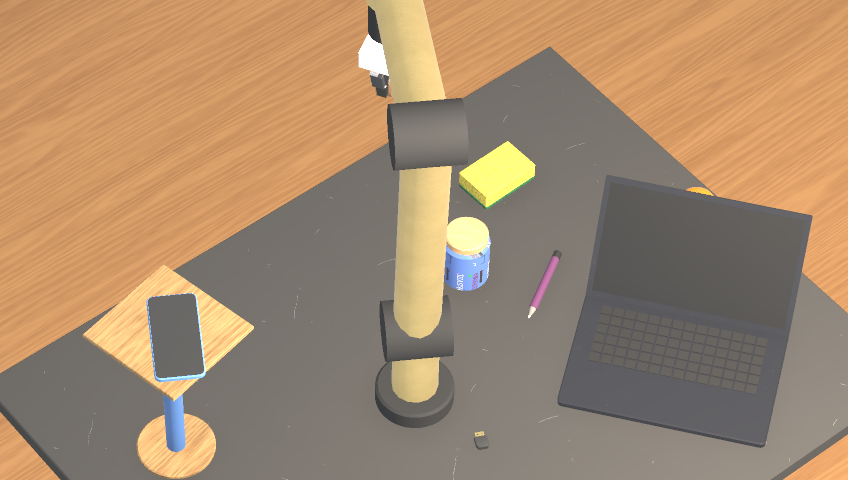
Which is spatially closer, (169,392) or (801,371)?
(169,392)

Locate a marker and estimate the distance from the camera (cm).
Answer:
(544, 282), 502.4 cm

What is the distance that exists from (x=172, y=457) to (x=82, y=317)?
1236 mm

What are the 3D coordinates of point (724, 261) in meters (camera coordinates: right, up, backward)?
(0.467, -0.033, -4.950)

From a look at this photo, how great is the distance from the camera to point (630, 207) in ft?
16.25

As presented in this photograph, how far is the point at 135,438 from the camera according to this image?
4.83m

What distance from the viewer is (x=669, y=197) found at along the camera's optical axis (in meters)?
4.94

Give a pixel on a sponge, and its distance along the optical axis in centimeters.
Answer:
[496,175], 513.5 centimeters

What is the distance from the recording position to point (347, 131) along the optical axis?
6.30 metres

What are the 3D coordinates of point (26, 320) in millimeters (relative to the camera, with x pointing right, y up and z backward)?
(-748, -151, -5989)

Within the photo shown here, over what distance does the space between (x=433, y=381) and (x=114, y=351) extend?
1.727ft

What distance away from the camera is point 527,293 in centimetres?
502.6

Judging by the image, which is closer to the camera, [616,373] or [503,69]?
[616,373]

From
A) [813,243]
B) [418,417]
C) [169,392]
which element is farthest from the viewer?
[813,243]

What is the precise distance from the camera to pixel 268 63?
252.53 inches

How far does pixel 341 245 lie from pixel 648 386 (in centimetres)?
55.4

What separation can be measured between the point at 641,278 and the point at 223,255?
66.5cm

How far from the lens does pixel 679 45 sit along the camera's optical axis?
21.223 ft

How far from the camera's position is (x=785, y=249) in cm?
492.5
